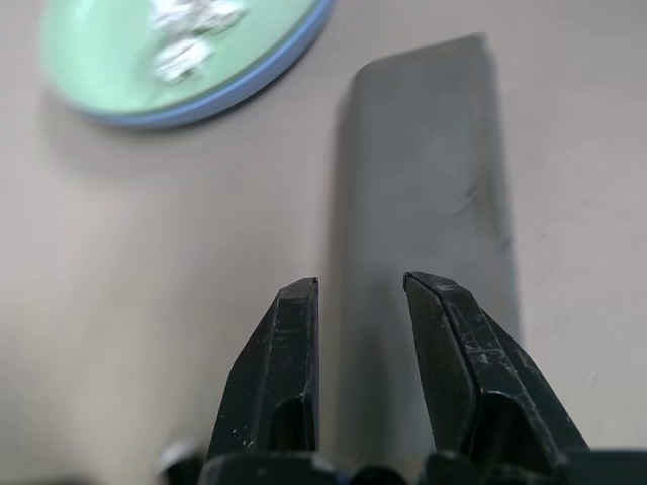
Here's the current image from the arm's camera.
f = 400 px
| true distance the point at (632, 332) to the point at (492, 102) | 0.095 meters |
| range the point at (385, 131) to the point at (311, 171) | 0.038 meters |
| Distance (the point at (326, 256), the point at (481, 350)) | 0.100 meters |
